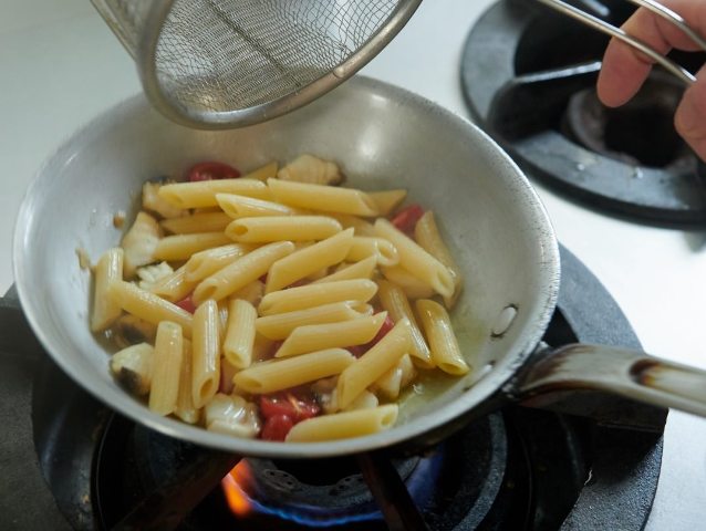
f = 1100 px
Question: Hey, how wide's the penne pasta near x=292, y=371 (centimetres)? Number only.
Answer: 1.2

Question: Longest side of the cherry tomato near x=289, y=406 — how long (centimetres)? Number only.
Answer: 2.6

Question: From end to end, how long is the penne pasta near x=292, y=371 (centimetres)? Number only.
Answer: 5.2

